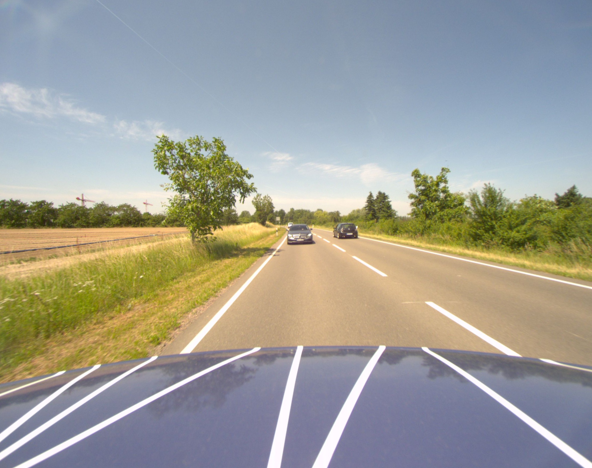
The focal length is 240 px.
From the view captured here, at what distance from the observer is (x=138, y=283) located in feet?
20.2

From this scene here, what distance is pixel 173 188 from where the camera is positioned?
11135 mm

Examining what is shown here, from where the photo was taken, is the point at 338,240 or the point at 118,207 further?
the point at 118,207

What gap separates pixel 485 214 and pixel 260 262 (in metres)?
10.7

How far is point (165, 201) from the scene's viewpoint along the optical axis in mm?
11150

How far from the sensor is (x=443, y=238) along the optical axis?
15.0m

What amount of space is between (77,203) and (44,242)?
46.3m

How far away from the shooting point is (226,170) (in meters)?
11.4

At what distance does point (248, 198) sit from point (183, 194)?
3094 mm

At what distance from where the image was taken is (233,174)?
10.6 meters

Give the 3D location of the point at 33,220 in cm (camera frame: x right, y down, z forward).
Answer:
(-5522, -293, 5207)

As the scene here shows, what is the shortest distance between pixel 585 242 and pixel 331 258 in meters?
8.55

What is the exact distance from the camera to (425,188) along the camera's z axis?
19646 mm

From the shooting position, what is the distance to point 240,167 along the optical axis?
446 inches

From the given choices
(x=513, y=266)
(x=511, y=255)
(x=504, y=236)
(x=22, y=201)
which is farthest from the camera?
(x=22, y=201)

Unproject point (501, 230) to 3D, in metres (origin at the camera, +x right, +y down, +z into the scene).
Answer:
(9.54, -0.15, 11.08)

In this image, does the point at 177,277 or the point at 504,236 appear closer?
the point at 177,277

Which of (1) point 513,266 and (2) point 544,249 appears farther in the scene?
(2) point 544,249

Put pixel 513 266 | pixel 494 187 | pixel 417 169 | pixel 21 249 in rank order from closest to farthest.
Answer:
pixel 513 266
pixel 494 187
pixel 21 249
pixel 417 169

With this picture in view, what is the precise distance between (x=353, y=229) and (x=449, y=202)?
8.14 m

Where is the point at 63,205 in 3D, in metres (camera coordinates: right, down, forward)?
(-52.64, -6.48, 55.83)

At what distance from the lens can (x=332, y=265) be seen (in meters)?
9.28

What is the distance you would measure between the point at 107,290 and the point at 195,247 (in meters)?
6.89
